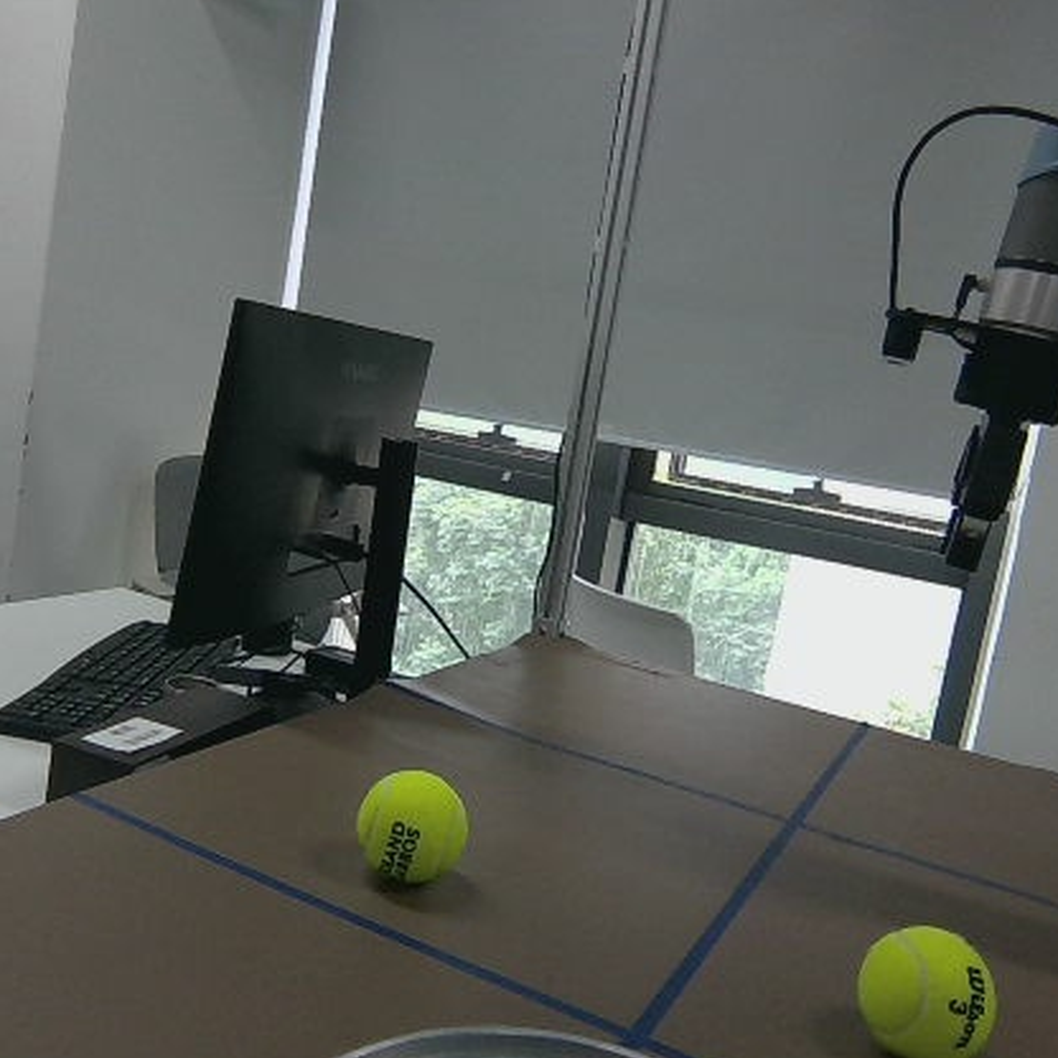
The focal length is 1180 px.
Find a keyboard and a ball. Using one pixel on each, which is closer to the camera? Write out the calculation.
Keyboard: at (125, 670), depth ≈ 134.6 cm
Ball: at (929, 1003), depth ≈ 59.9 cm
Comparison: 59.9 < 134.6
Closer to the camera: ball
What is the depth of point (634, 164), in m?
1.408
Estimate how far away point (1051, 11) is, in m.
2.307
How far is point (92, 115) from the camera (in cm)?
235.4
